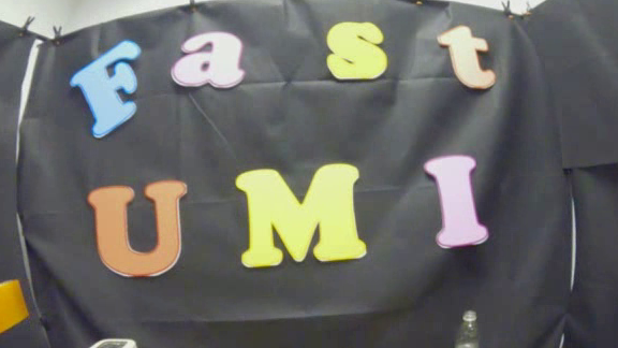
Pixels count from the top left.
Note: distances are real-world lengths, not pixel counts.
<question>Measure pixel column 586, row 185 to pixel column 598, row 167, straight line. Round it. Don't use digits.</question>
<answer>Nine centimetres</answer>
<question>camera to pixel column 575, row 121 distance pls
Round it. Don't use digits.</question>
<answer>Ninety-four centimetres</answer>
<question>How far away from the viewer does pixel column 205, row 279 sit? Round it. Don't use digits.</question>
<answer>Ninety-one centimetres</answer>
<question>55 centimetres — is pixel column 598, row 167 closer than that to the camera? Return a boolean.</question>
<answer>False</answer>
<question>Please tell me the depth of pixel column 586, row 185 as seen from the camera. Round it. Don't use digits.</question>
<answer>Eighty-nine centimetres</answer>
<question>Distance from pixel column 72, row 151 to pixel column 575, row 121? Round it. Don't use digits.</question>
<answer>One hundred sixty-four centimetres</answer>
